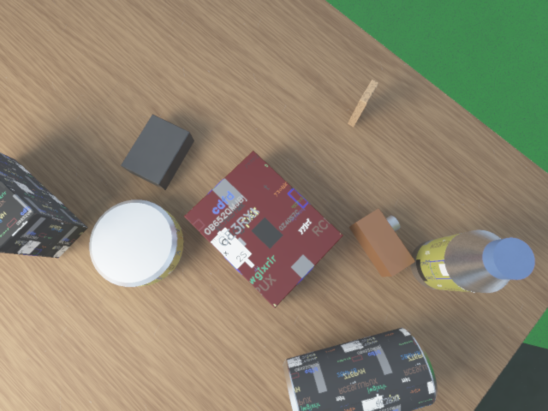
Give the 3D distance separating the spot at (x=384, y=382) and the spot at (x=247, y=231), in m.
0.174

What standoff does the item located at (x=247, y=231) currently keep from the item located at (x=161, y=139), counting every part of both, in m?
0.047

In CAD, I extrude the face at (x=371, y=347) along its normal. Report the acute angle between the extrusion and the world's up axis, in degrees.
61

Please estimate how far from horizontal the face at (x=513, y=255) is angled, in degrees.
0

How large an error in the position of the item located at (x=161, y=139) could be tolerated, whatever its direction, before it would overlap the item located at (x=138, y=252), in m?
0.020

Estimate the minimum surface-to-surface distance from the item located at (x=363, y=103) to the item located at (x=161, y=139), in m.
0.176

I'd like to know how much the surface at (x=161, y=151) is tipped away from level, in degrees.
0

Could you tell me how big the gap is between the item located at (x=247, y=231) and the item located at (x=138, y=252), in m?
0.013

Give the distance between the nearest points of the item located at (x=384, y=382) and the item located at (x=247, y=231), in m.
0.047

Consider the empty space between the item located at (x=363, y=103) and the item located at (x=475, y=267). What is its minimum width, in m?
0.149

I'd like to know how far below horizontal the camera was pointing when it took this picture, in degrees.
78

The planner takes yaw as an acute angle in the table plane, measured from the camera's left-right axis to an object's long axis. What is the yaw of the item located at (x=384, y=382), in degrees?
14

